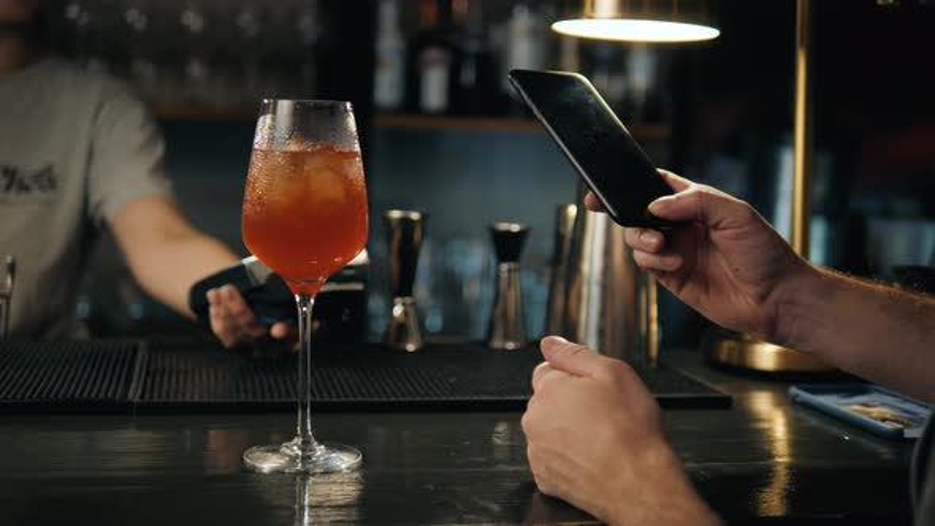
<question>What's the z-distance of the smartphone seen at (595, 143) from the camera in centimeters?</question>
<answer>110.8 centimetres</answer>
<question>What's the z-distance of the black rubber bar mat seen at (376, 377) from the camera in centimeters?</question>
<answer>124.4 centimetres</answer>
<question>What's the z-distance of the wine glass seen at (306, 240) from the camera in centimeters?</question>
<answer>106.7 centimetres</answer>
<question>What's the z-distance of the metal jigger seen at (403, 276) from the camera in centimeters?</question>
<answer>138.0 centimetres</answer>
